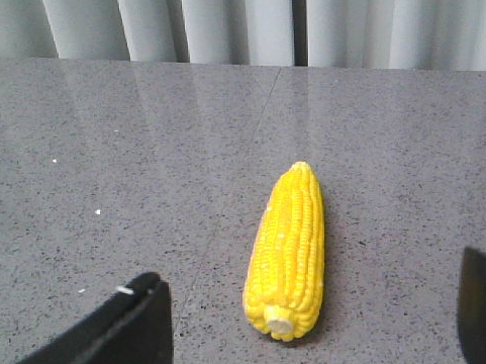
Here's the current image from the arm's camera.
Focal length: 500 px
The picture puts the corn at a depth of 30.4 cm.
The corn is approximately 4.8 cm in width.
